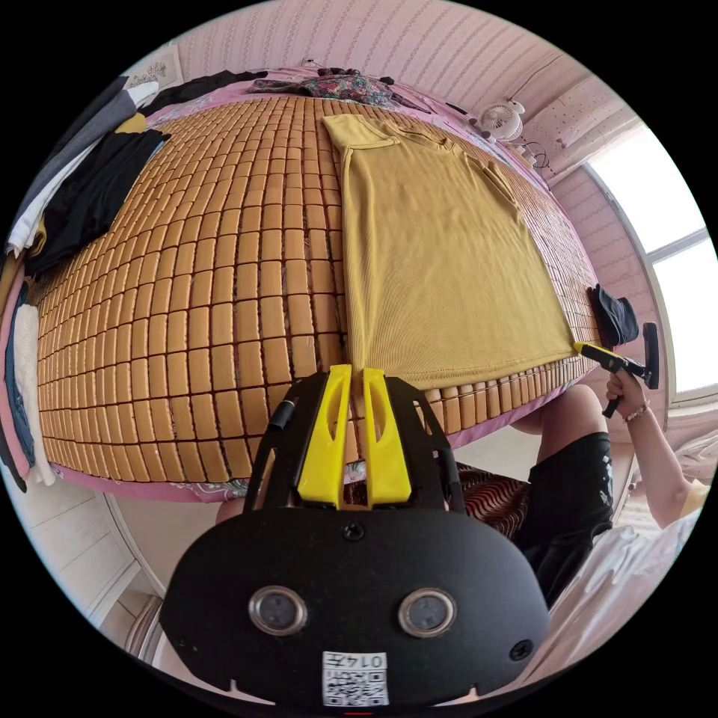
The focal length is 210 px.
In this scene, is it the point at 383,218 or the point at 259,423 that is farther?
the point at 383,218

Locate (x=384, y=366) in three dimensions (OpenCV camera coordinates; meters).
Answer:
(0.022, 0.001, 0.205)

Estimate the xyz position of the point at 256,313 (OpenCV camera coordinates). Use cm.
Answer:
(-9.9, -4.8, 17.7)

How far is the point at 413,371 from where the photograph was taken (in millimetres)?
214

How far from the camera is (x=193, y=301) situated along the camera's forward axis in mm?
162

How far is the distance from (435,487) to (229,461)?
0.575 feet

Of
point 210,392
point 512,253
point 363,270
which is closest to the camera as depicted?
point 210,392

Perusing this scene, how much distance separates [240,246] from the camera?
0.18m

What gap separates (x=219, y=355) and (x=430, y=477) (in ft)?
0.61

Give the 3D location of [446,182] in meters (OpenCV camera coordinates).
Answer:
(0.169, -0.365, 0.307)

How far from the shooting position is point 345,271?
20.7 centimetres

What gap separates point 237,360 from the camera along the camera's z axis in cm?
16.9

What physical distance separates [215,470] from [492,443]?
1.13 metres

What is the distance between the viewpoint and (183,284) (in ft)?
0.52

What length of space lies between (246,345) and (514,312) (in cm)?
37.8

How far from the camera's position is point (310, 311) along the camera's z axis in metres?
0.19

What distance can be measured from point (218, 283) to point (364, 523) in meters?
0.23

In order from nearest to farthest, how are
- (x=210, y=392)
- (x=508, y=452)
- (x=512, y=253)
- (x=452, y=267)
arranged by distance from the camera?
(x=210, y=392) → (x=452, y=267) → (x=512, y=253) → (x=508, y=452)

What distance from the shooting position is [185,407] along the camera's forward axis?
149 mm

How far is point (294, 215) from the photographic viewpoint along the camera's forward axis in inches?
7.86

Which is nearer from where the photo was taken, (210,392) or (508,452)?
(210,392)

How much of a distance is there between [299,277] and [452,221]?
0.27 m

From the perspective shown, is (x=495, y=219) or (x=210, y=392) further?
(x=495, y=219)
